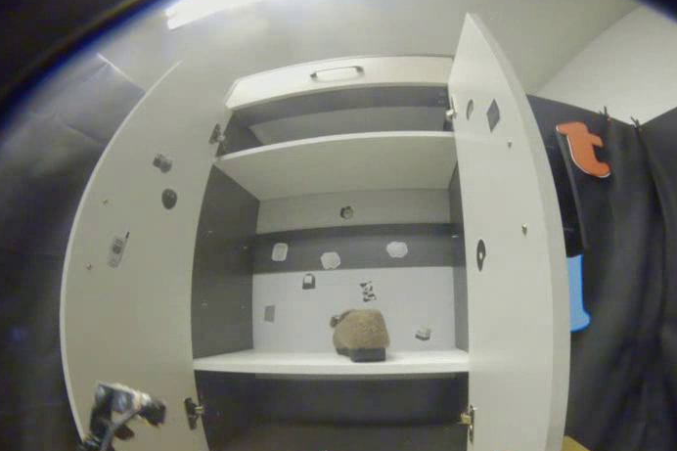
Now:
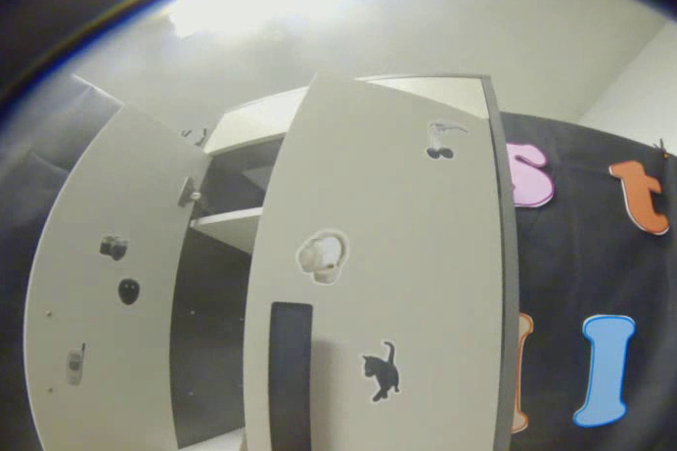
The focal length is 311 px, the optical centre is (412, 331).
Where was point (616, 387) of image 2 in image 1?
[579, 300]
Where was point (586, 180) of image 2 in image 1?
hidden
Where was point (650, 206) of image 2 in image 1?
[592, 156]
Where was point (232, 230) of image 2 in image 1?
[249, 165]
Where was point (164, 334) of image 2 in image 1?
[191, 242]
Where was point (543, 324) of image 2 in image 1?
hidden
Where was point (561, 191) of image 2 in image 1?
hidden
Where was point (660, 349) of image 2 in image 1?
[612, 269]
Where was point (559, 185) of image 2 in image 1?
hidden
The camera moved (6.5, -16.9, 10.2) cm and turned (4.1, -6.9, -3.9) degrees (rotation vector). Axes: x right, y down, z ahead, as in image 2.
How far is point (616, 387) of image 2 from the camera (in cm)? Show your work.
Same point in image 1: (579, 300)
Lens distortion: too large to triangulate
Depth by eye ~ 64.5 cm
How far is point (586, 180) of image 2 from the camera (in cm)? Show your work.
Same point in image 1: hidden, so can't triangulate
Depth by eye ~ 63.9 cm
